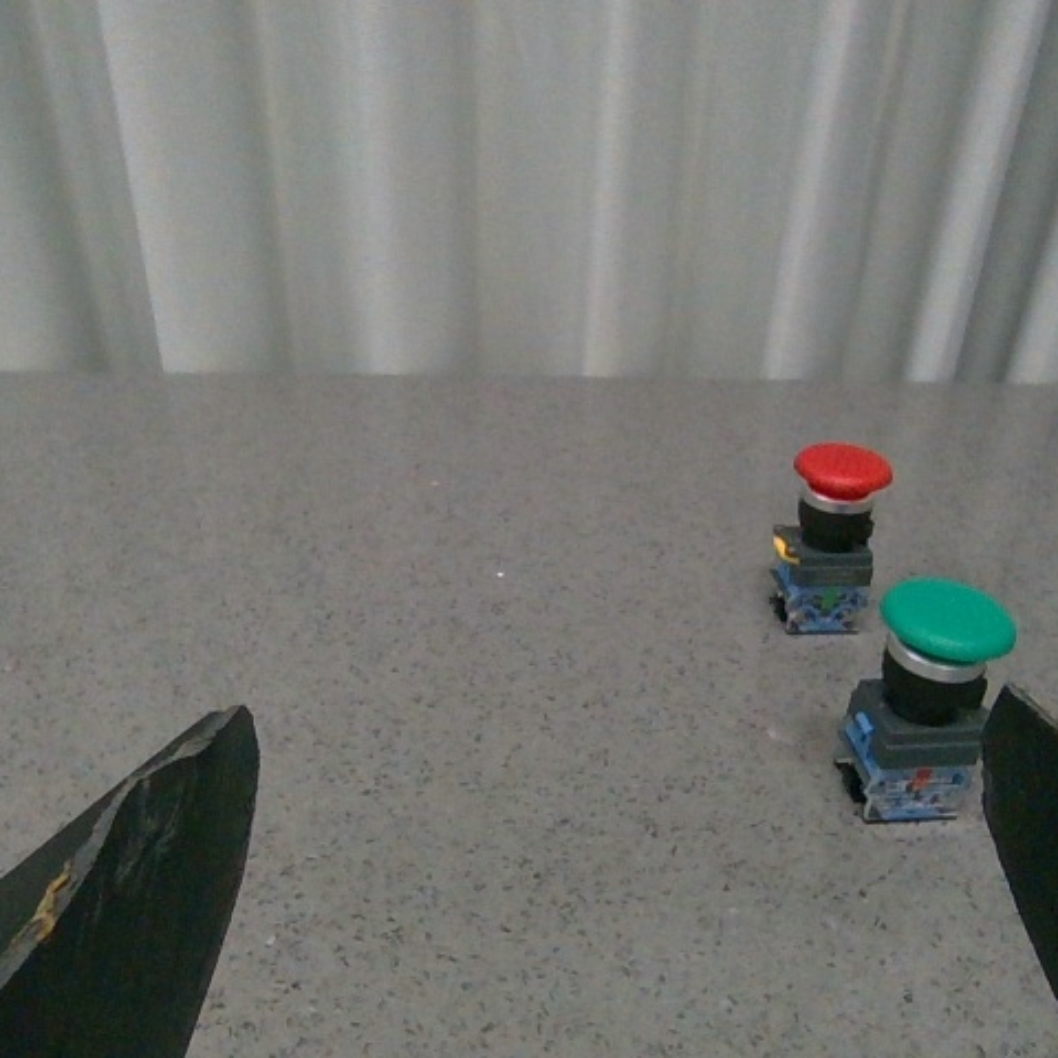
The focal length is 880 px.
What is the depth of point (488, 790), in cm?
30.1
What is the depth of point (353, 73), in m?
0.581
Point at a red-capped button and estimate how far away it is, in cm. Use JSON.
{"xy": [840, 472], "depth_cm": 35.2}
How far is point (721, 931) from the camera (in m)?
0.254
